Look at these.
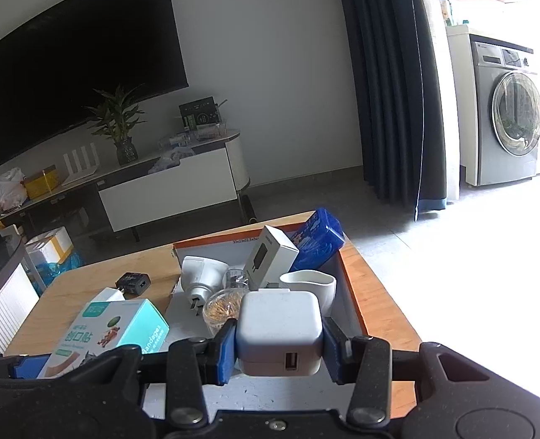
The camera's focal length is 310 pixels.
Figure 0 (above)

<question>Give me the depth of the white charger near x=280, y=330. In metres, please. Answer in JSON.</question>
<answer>{"value_m": 0.11}</answer>
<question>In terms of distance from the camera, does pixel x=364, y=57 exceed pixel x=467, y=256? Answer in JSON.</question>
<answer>{"value": true}</answer>
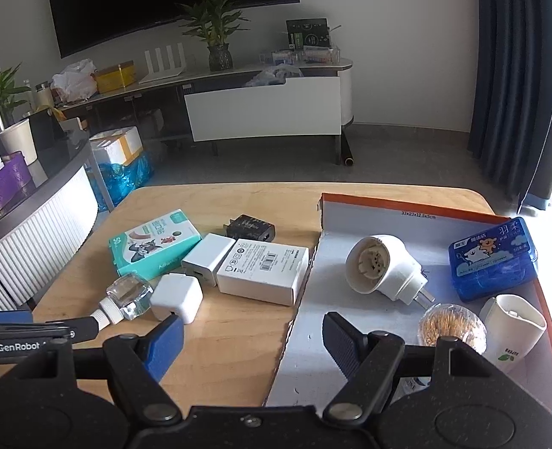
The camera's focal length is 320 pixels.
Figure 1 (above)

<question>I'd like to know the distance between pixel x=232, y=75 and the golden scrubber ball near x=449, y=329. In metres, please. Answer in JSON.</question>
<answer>{"value_m": 1.24}</answer>
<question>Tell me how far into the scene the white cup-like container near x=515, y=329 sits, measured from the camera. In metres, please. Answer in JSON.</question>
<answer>{"value_m": 0.17}</answer>
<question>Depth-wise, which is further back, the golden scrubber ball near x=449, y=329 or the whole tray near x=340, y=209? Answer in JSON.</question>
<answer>{"value": "whole tray"}</answer>
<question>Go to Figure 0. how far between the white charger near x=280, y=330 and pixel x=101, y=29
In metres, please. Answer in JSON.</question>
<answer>{"value_m": 1.85}</answer>
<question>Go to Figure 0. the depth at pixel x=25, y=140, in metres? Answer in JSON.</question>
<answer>{"value_m": 1.41}</answer>
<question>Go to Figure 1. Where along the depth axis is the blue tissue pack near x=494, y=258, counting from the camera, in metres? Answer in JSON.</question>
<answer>{"value_m": 0.23}</answer>
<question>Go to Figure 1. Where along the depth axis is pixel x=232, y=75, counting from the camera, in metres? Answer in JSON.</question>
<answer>{"value_m": 1.18}</answer>
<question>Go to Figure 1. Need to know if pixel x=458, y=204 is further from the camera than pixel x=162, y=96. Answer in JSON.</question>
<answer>{"value": false}</answer>
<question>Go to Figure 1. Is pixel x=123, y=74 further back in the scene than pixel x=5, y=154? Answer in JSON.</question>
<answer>{"value": true}</answer>
